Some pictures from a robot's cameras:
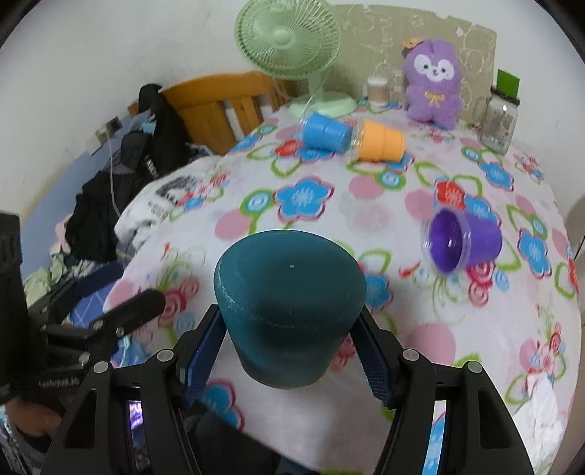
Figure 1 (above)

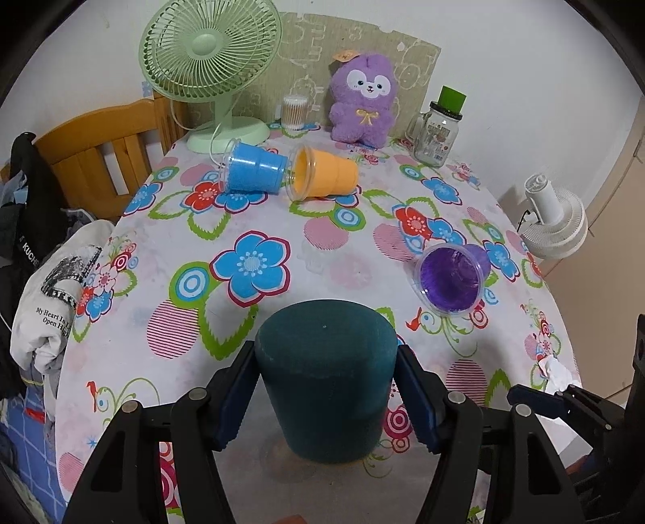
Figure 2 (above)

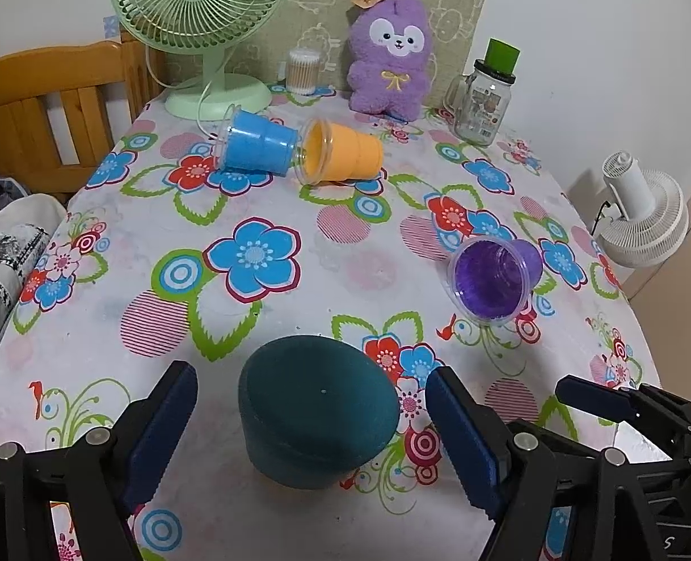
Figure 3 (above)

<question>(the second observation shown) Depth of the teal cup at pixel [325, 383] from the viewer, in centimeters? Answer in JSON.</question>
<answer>{"answer_cm": 8.6}</answer>
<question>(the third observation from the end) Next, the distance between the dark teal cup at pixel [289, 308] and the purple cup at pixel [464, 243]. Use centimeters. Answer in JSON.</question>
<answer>{"answer_cm": 18.0}</answer>
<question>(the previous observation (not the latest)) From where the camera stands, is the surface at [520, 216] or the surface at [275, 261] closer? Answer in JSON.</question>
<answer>{"answer": "surface at [275, 261]"}</answer>
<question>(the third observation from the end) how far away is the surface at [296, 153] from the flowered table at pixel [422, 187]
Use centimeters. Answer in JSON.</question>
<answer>{"answer_cm": 22.7}</answer>
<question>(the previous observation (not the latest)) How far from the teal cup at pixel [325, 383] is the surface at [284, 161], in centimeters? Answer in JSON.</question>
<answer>{"answer_cm": 28.7}</answer>
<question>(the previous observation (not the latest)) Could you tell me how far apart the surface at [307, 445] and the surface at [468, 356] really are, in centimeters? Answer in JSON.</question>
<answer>{"answer_cm": 19.6}</answer>
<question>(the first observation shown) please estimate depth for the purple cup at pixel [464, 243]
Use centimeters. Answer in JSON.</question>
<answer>{"answer_cm": 16.9}</answer>
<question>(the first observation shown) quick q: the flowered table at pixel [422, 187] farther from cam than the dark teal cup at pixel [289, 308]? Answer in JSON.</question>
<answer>{"answer": true}</answer>
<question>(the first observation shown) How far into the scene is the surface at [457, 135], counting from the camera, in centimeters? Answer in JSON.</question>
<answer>{"answer_cm": 38.8}</answer>
